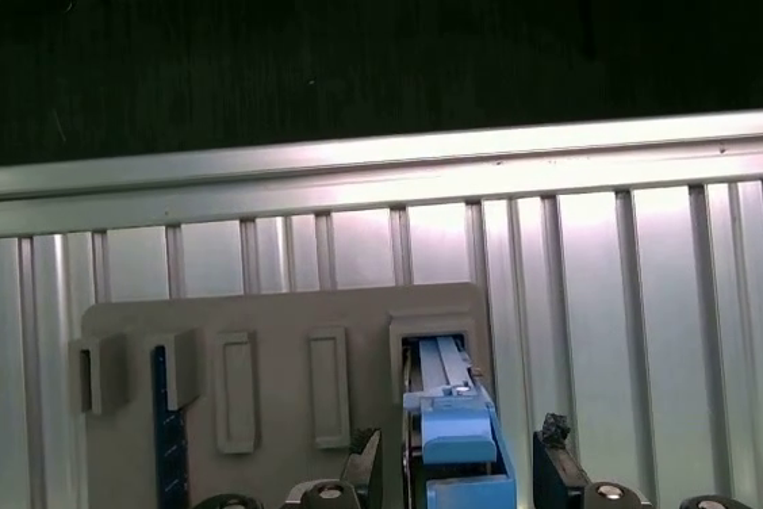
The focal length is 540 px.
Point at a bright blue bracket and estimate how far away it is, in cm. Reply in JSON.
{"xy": [456, 406], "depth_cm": 14.4}
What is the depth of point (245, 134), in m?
1.105
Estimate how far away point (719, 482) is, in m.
0.278
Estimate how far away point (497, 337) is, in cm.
27.9
